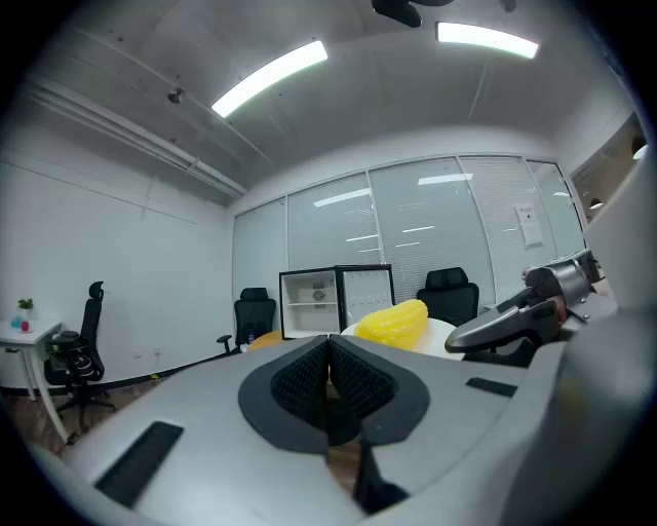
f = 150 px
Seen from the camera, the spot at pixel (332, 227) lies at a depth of 1652 millimeters.
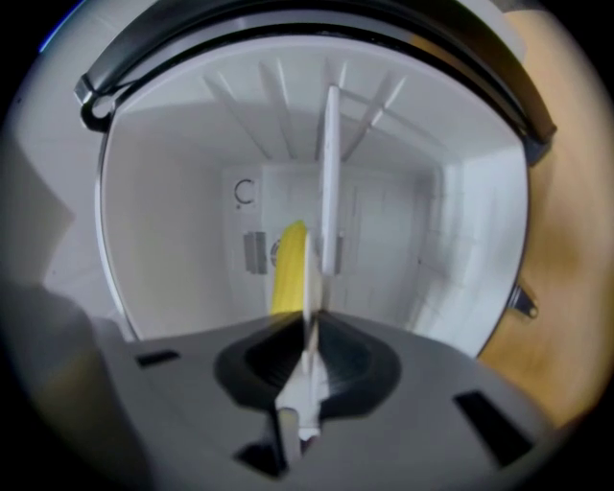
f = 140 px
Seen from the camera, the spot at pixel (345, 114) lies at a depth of 96 millimeters.
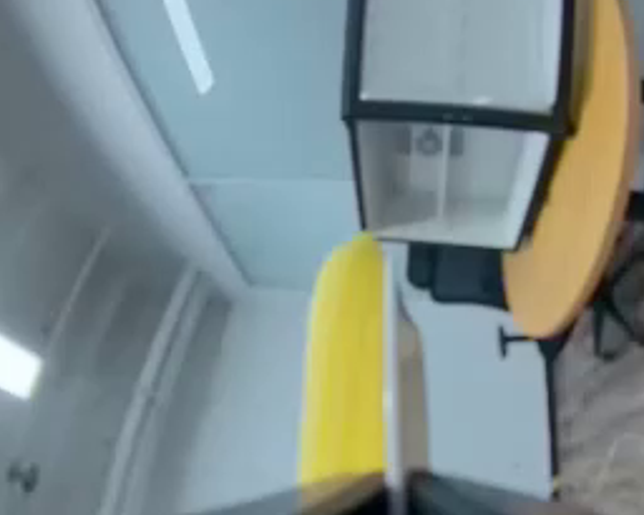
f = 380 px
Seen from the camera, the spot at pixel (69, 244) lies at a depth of 2518 millimeters.
